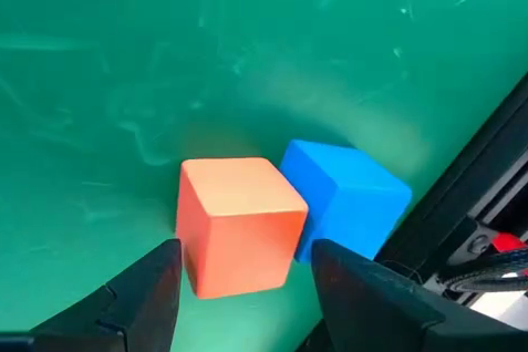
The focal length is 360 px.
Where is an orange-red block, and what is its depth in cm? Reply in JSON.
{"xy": [241, 208], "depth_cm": 9.1}
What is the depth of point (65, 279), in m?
0.12
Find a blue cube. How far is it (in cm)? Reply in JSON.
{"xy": [358, 198], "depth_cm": 9.9}
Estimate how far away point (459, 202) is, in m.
0.14
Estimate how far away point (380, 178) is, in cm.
10.6
